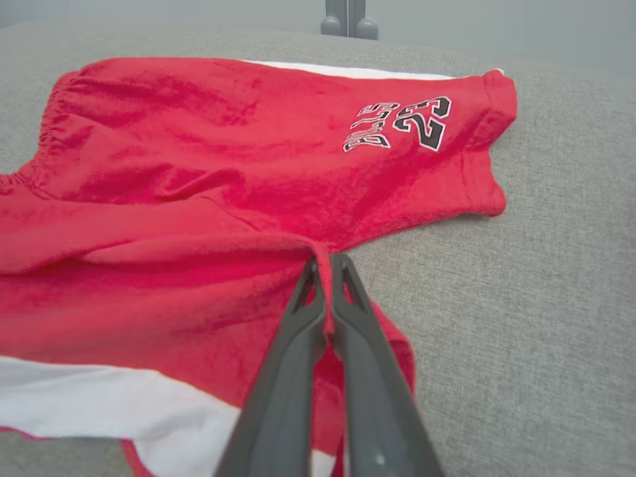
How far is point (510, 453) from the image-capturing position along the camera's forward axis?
126 mm

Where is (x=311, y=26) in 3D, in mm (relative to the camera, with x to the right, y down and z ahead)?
(-12, -411, 625)

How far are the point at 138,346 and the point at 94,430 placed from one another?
35mm

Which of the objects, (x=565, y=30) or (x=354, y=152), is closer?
(x=354, y=152)

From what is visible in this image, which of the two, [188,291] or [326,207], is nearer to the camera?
[188,291]

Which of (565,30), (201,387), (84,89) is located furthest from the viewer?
(565,30)

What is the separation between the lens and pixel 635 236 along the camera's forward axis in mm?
168

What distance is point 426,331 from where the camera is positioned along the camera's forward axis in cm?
15.1

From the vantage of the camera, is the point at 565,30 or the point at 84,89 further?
the point at 565,30

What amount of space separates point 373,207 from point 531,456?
126 millimetres

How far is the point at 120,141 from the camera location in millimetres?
196

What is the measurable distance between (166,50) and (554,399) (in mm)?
397

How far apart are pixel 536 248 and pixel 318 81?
18.0 centimetres

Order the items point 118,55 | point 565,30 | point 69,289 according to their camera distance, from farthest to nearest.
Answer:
point 565,30 > point 118,55 > point 69,289

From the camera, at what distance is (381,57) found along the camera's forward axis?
0.29 meters

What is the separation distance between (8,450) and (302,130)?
23.2cm

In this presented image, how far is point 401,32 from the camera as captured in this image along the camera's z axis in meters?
0.58

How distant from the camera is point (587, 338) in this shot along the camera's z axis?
0.472 ft

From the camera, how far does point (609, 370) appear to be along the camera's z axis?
0.449 feet

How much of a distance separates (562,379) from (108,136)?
271 millimetres

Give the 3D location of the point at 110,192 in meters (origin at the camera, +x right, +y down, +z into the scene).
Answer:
(-0.122, -0.027, 0.190)

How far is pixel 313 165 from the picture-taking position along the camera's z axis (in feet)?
0.57

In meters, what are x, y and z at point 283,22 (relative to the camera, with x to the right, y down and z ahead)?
(-0.066, -0.425, 0.632)
